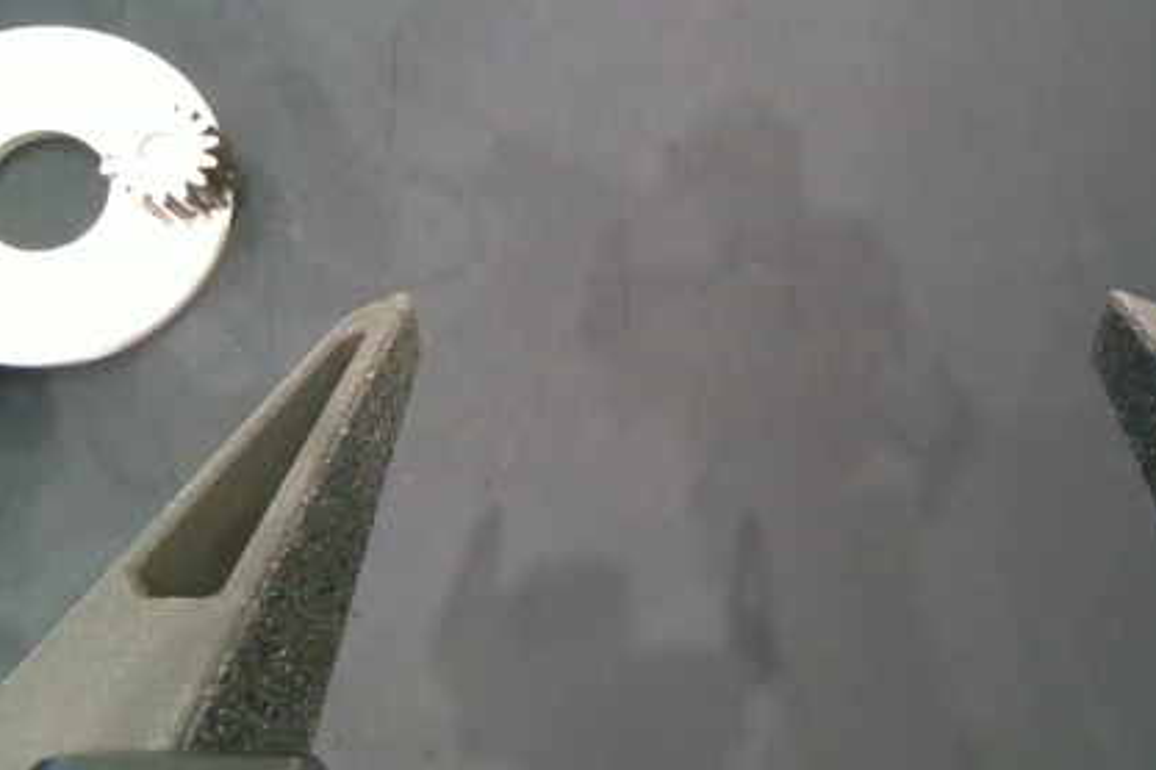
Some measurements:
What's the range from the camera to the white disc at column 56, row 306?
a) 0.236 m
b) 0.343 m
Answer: b) 0.343 m
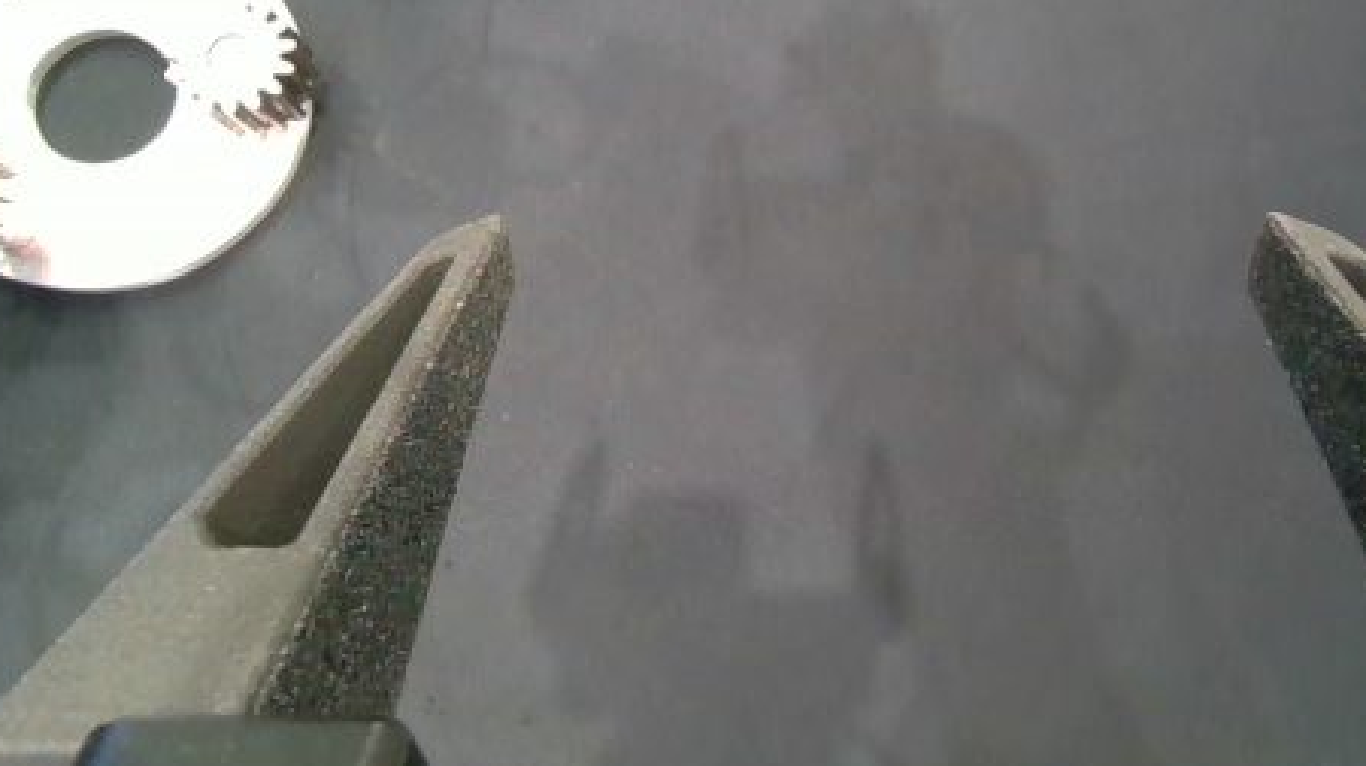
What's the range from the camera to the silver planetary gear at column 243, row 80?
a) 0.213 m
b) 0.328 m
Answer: b) 0.328 m
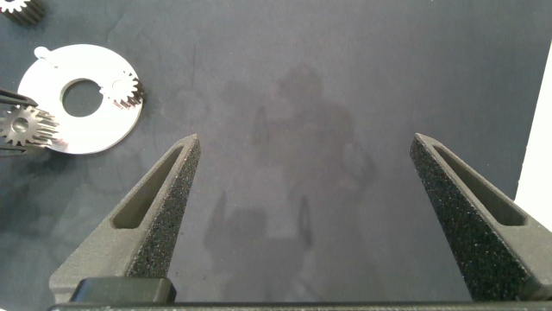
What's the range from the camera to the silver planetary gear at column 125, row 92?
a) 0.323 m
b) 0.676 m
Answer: a) 0.323 m
